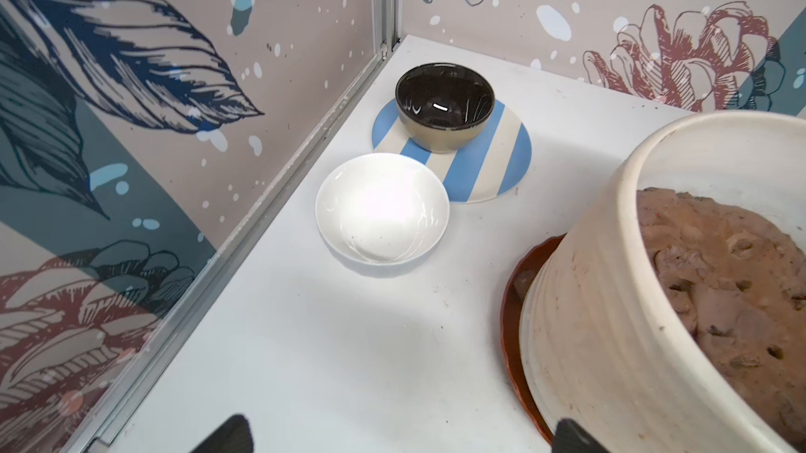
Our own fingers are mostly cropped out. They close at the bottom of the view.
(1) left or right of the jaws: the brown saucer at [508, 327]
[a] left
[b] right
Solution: [b] right
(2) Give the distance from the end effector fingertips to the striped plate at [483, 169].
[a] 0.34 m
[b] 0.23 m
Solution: [a] 0.34 m
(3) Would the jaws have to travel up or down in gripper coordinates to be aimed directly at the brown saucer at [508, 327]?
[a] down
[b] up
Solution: [a] down
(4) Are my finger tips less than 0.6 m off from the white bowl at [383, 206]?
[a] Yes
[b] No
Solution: [a] Yes
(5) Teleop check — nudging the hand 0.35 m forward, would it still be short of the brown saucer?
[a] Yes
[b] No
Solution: [b] No
